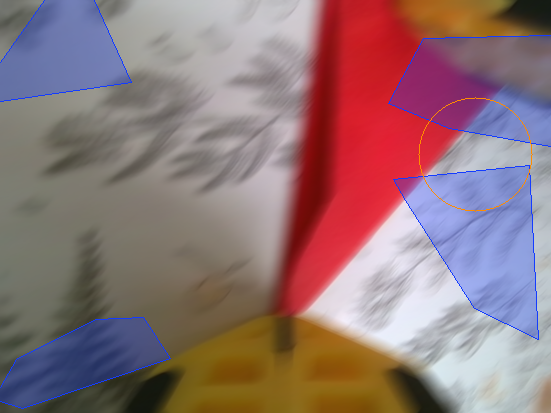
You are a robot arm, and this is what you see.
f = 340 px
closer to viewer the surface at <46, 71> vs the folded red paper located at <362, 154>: the surface at <46, 71>
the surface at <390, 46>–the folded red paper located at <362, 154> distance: 1.3 inches
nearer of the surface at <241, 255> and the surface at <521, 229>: the surface at <241, 255>
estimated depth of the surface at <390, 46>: 4.0 inches
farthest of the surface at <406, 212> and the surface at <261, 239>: the surface at <406, 212>
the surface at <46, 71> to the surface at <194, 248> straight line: 1.7 inches
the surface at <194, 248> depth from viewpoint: 3.1 inches
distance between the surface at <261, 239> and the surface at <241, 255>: 0.3 inches
